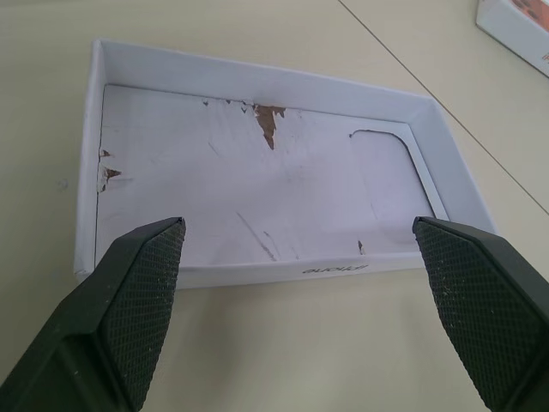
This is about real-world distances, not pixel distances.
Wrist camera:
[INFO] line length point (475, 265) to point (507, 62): 401 mm.
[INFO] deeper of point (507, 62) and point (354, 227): Point (507, 62).
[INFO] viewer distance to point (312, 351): 135 mm.
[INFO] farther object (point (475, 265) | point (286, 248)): Point (286, 248).
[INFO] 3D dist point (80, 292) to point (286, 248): 100 mm.
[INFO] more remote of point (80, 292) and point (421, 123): Point (421, 123).
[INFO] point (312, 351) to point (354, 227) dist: 67 mm.
